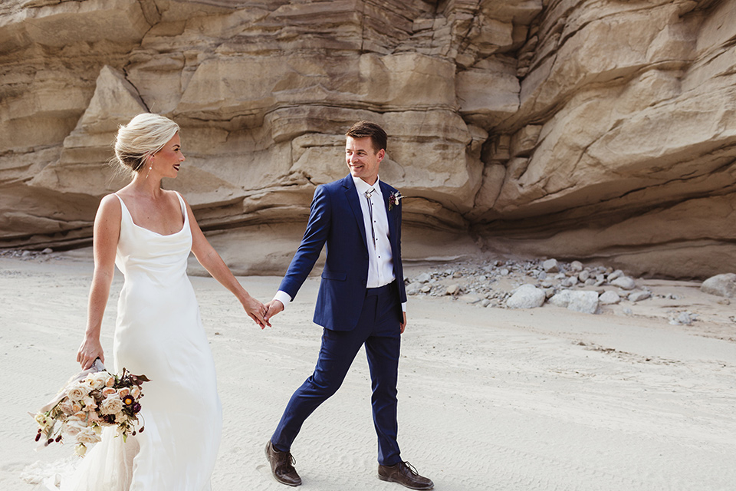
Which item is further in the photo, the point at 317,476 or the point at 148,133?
the point at 317,476

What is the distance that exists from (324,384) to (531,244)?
9.66 meters

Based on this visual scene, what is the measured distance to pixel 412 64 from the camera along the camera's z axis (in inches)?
380

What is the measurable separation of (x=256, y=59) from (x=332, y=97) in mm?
1793

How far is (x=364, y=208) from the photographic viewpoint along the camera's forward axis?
102 inches

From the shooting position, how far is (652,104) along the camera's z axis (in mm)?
7781

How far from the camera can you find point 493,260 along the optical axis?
1084cm

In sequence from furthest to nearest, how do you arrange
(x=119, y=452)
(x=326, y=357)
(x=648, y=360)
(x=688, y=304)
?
(x=688, y=304), (x=648, y=360), (x=326, y=357), (x=119, y=452)

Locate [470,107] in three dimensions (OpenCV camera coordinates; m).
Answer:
(2.15, -2.91, 10.21)

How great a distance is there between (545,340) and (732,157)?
16.4 ft

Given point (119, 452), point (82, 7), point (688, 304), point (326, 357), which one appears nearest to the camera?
point (119, 452)

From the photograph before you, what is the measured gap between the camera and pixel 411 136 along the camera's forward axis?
9.80 meters

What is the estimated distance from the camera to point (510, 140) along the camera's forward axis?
10820 millimetres

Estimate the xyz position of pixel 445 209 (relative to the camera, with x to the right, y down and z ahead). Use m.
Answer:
(1.76, -0.81, 11.02)

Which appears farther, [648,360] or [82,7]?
[82,7]

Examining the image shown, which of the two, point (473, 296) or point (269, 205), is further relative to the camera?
point (269, 205)

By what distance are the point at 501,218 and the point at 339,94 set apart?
4848 mm

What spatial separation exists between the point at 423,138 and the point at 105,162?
23.3 ft

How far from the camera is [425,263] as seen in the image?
10.7m

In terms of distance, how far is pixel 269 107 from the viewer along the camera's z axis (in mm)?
10102

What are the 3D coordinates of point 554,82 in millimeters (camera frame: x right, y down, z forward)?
(3539, -3088, 9211)

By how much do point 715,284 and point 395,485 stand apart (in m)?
7.42

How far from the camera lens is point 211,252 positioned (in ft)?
7.92
